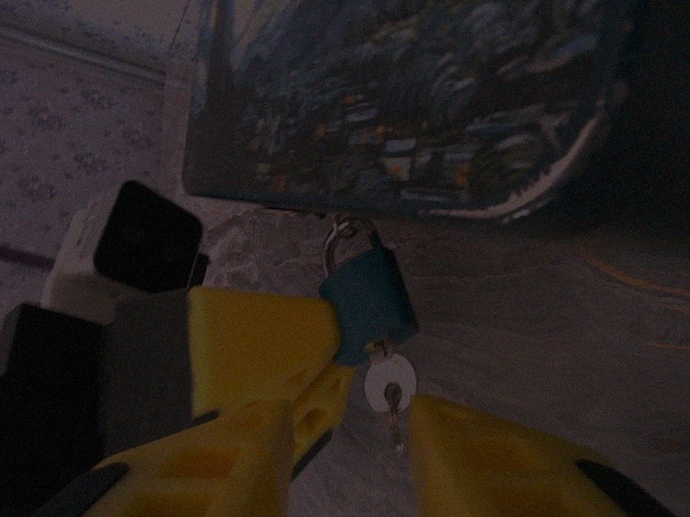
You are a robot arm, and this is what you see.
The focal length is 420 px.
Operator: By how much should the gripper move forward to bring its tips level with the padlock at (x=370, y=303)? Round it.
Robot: 2cm ahead.
